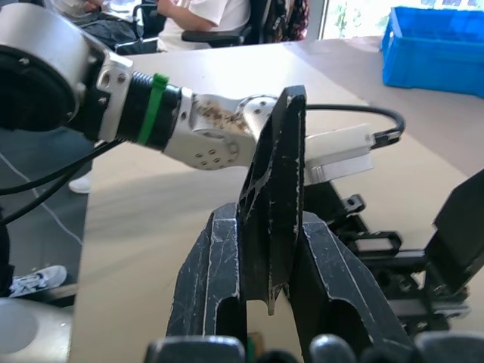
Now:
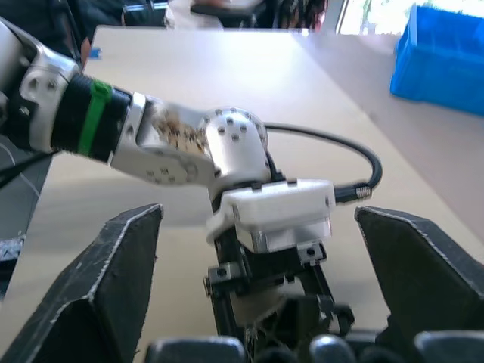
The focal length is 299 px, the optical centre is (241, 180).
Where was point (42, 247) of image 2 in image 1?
[102, 238]
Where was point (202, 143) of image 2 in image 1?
[241, 123]
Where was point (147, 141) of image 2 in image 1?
[196, 126]
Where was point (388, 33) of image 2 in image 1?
[369, 36]
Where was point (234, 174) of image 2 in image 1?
hidden
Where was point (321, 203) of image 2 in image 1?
[363, 140]
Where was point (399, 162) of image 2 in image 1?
[404, 138]
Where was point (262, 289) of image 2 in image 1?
hidden
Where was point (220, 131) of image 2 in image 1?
[256, 111]
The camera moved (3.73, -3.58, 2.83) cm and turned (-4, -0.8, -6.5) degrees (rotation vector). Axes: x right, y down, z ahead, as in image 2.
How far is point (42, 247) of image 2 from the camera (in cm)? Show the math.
Match in image 1: (102, 238)
Lens distortion: small
Corrected for the turn = (102, 238) rotated by (4, 0.8, 6.5) degrees = (104, 201)
Disparity in x = 104 − 42 = 62 px
Pixels from centre = 104 − 241 = -137 px
Depth = (focal length × move right − pixels from centre × move ahead) / disparity = (299 × 3.73 − (-137) × 2.83) / 62 = (1115.27 − (-387.71)) / 62 = 1502.98 / 62 = 24.2 cm
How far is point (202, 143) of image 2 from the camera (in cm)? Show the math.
Match in image 1: (241, 123)
Lens distortion: small
Corrected for the turn = (241, 123) rotated by (4, 0.8, 6.5) degrees = (253, 102)
Disparity in x = 253 − 202 = 51 px
Pixels from centre = 253 − 241 = 12 px
Depth = (focal length × move right − pixels from centre × move ahead) / disparity = (299 × 3.73 − 12 × 2.83) / 51 = (1115.27 − 33.96) / 51 = 1081.31 / 51 = 21.2 cm
